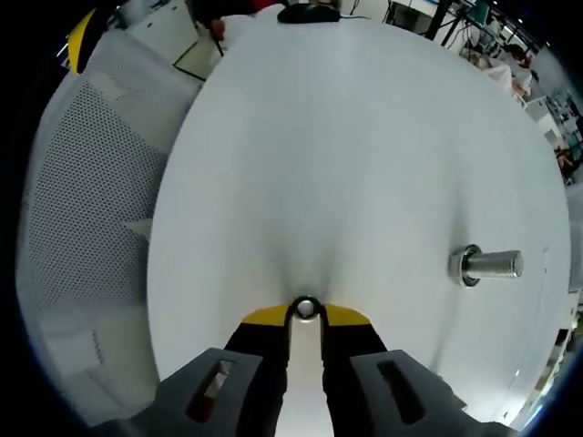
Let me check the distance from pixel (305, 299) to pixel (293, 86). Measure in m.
0.18 meters.
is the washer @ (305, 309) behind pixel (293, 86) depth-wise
No.
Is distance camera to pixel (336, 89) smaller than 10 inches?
Yes.
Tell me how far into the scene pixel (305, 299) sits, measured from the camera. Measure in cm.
12 centimeters.
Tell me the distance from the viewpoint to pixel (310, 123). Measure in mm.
142 millimeters.
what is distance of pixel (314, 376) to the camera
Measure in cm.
11 centimeters.
